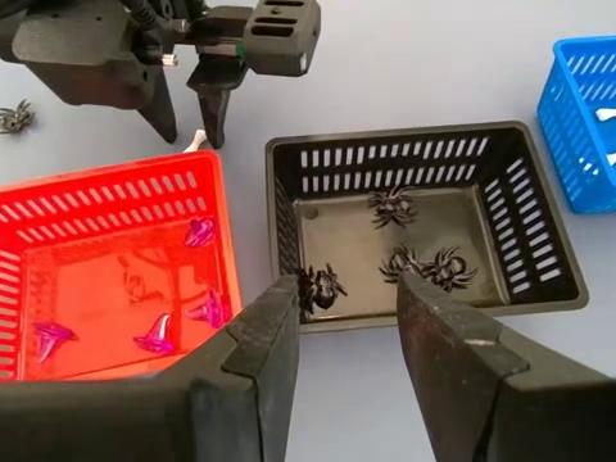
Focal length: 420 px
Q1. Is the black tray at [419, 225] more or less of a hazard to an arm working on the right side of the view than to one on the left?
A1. more

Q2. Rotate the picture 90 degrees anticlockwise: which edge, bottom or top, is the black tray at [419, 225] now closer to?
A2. top

